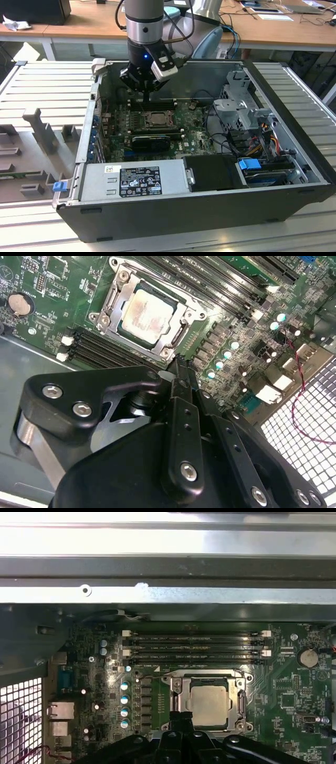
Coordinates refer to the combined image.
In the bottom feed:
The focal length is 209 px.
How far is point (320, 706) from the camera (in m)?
0.235
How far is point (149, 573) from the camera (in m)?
0.083
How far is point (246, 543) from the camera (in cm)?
26.1
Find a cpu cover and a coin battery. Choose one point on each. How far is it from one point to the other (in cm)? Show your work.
Cpu cover: pixel (176, 702), depth ≈ 22.6 cm
Coin battery: pixel (307, 658), depth ≈ 22.9 cm
Offset across the image ≈ 15.3 cm
Depth offset = 22.9 - 22.6 = 0.3 cm
Distance = √(offset across the image² + depth offset²) = √(15.3² + 0.3²) = 15.3 cm
